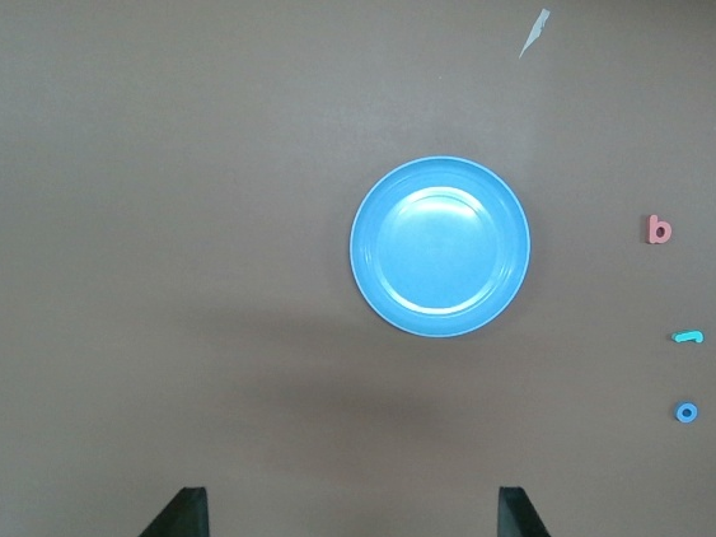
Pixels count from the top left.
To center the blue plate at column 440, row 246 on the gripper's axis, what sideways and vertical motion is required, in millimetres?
It's 72 millimetres to the right and 100 millimetres up in the gripper's frame.
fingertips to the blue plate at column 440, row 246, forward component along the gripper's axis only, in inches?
Around 15.9 inches to go.
